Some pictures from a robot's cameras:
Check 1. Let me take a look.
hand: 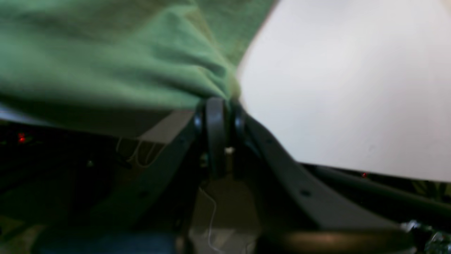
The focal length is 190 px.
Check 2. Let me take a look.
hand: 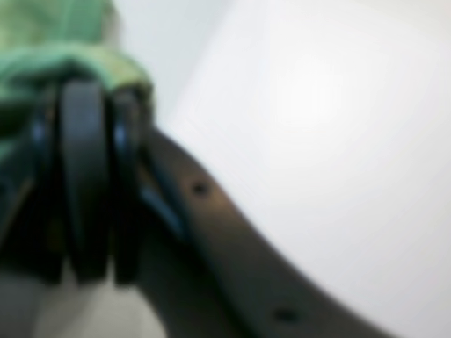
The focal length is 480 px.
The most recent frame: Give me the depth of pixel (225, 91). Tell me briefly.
It's roughly 32.1 centimetres from the lens.
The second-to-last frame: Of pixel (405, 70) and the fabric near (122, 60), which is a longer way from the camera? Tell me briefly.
Pixel (405, 70) sits farther back.
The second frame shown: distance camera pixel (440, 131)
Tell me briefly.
Roughly 41.8 centimetres.
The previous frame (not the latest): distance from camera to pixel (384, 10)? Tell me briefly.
The depth is 23.6 centimetres.
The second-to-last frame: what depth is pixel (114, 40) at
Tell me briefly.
14.0 centimetres from the camera.
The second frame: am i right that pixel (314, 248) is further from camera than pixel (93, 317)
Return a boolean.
true
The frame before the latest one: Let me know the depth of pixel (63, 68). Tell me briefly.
It's about 12.8 centimetres away.
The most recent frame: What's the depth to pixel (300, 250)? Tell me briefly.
Around 32.4 centimetres.
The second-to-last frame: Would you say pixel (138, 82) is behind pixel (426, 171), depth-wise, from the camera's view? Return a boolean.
false
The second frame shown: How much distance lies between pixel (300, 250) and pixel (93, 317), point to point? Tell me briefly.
That's roughly 13.9 centimetres.
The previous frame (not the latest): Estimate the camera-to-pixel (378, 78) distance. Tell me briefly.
23.8 centimetres or so.
